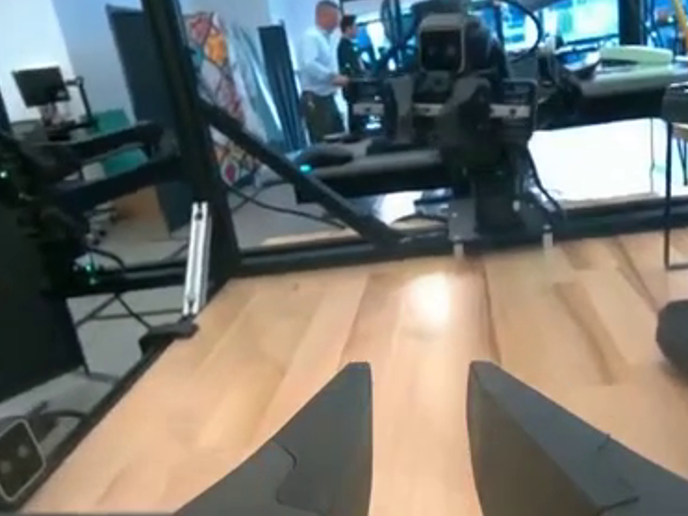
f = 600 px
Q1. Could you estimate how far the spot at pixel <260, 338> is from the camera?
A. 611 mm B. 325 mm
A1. A

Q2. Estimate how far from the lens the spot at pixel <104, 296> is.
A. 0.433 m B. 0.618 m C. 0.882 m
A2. C

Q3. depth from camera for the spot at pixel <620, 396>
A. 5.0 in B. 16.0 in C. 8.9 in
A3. B

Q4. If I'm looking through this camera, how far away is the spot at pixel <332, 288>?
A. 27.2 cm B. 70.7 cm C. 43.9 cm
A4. B

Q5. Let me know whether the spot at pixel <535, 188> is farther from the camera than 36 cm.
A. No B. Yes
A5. B

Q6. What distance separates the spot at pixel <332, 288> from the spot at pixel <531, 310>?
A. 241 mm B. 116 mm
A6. A

